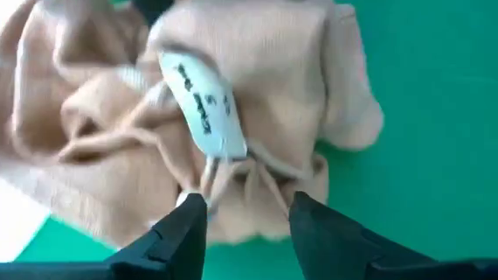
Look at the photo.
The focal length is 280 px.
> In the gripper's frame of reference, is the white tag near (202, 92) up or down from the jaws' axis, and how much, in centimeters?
Up: 4.2 centimeters.
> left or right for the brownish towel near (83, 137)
Left.
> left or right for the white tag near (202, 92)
Left.
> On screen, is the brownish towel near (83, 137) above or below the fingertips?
Above.
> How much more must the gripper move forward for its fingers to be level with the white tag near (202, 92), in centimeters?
1.4 centimeters.
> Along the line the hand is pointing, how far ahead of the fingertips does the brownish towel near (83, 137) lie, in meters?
0.044 meters.
